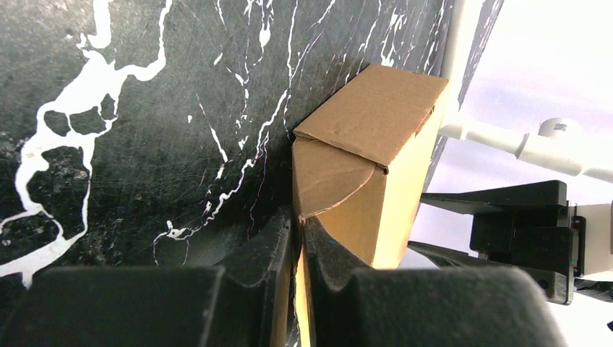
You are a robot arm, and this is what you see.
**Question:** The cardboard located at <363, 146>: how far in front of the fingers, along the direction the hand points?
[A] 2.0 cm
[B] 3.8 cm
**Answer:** A

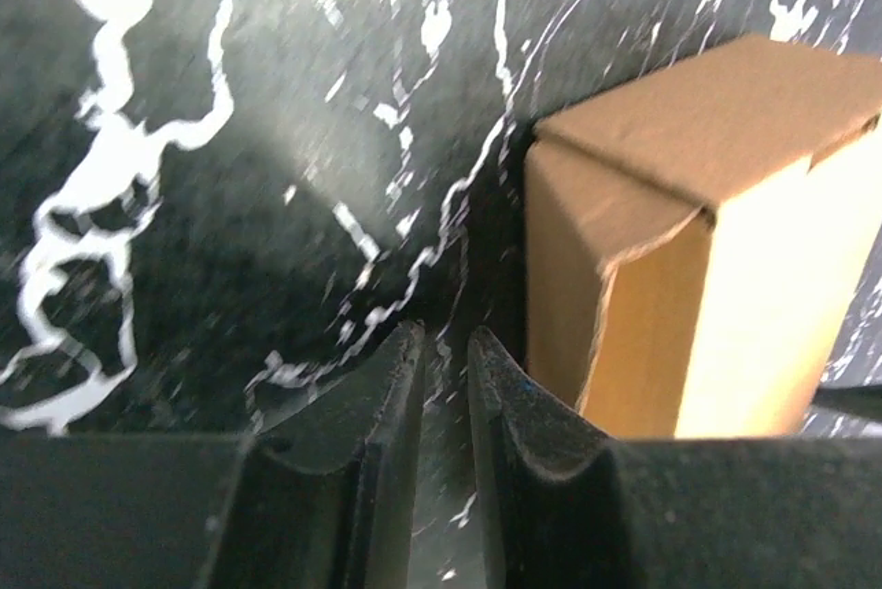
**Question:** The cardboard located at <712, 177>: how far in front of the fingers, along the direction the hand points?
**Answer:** 0.6 cm

